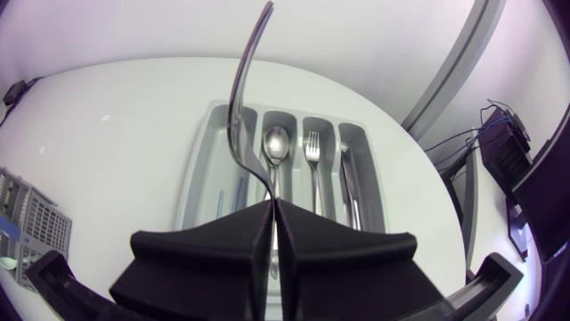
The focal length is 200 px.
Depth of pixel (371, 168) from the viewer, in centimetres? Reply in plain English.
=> Its depth is about 30.8 centimetres.
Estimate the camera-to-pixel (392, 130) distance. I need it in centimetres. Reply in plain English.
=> Approximately 45.9 centimetres.
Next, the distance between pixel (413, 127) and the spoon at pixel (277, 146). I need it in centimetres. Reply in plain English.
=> About 40.8 centimetres.
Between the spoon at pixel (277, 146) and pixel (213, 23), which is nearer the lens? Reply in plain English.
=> Closer: the spoon at pixel (277, 146)
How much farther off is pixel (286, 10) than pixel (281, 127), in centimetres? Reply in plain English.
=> Something like 9.1 centimetres.
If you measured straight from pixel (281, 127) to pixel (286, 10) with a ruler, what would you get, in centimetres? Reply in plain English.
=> Roughly 34.1 centimetres.
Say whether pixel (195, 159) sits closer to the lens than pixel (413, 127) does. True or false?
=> true
